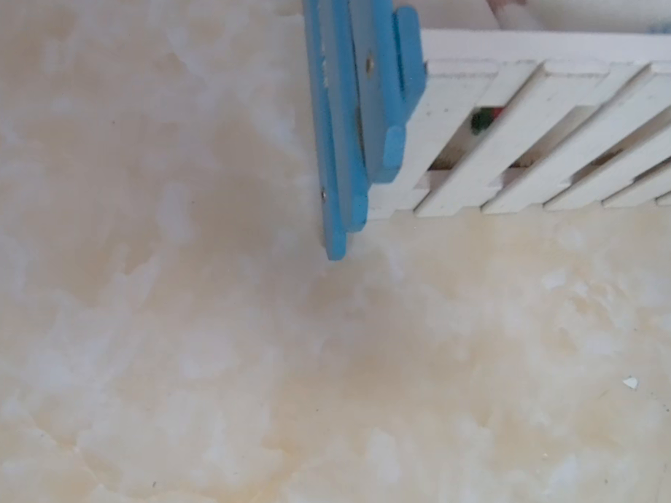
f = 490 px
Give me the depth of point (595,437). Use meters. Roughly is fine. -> It's roughly 0.21 m from the lens.
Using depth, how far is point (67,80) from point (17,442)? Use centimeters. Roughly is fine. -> Best guess: 14 cm.
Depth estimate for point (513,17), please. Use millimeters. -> About 220 mm.
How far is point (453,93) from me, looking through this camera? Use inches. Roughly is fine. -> I'd say 5 in.
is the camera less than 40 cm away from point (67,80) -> Yes.
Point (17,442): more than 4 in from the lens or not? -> Yes.
